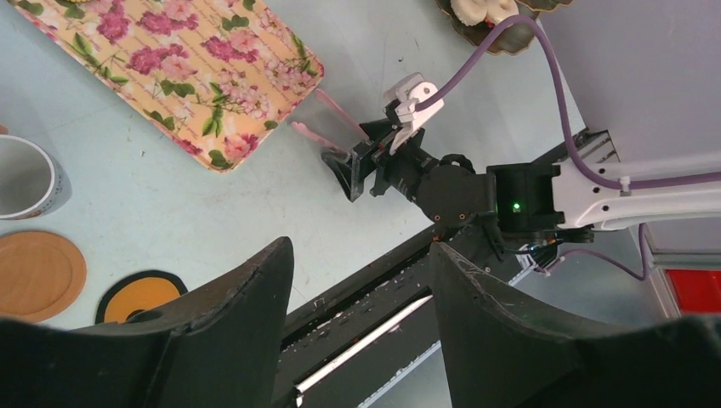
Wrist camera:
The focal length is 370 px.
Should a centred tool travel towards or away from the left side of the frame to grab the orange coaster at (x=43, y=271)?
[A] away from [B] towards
[B]
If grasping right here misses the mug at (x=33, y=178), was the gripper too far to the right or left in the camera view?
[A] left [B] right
[B]
